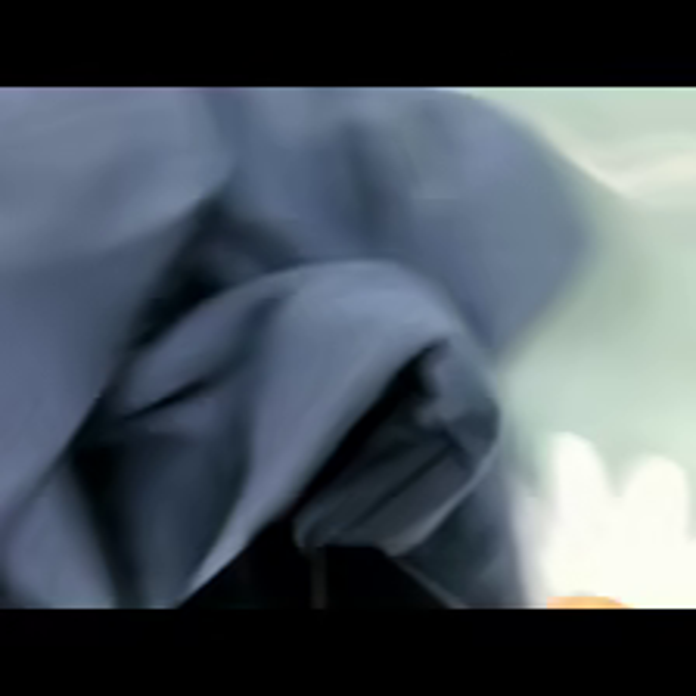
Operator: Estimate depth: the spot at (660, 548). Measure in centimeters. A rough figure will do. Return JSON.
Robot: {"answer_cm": 16}
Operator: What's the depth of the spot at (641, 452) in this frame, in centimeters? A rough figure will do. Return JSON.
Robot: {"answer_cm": 16}
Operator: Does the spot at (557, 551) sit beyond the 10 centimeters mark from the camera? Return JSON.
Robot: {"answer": true}
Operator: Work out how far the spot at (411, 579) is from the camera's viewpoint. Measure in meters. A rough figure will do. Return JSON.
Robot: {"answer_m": 0.14}
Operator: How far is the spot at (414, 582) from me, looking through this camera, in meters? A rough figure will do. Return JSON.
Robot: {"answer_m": 0.14}
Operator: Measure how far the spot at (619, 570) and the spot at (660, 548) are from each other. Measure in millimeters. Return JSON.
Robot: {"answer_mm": 13}
